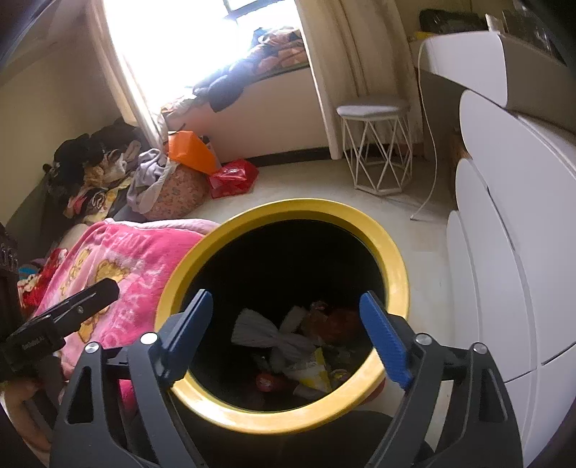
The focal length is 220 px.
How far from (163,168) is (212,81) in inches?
28.14

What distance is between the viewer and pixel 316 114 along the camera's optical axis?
121.1 cm

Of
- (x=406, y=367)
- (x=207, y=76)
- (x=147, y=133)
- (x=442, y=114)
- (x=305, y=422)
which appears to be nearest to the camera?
(x=406, y=367)

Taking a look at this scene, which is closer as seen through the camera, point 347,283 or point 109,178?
point 347,283

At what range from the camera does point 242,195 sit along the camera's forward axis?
4.723ft

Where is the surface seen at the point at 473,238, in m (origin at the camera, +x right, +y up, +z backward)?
(0.475, -0.007, -0.412)

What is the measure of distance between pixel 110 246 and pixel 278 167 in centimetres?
131.4

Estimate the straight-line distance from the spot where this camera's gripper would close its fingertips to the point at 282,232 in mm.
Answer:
180

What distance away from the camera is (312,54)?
29.73 inches

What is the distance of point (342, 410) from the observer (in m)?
0.106

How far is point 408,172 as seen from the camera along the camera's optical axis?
1.024m

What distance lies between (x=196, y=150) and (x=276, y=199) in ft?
2.338

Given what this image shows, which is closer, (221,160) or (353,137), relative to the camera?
(353,137)

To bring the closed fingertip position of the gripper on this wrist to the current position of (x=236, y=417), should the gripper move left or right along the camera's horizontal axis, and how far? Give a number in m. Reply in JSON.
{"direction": "left", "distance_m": 0.038}

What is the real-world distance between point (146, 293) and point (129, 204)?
1.455m

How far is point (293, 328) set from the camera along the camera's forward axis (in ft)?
1.241

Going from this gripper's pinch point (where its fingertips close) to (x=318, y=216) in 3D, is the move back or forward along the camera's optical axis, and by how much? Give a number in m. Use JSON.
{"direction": "forward", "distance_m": 0.141}

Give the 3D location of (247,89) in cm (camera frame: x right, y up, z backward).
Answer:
(-25.5, 95.2, -118.8)

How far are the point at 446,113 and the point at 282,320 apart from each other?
4.131ft

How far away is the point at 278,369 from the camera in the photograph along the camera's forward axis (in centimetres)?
33.4

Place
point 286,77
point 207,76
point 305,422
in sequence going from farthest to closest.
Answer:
point 207,76 → point 286,77 → point 305,422

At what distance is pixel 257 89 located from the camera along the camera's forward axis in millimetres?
1175

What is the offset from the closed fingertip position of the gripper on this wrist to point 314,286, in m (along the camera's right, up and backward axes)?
(0.046, -0.048, -0.232)

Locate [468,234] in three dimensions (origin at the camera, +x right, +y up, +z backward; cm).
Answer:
(49.2, 0.4, -44.7)

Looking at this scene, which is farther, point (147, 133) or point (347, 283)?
point (147, 133)

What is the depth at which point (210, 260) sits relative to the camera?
0.288 metres

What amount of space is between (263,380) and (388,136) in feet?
4.078
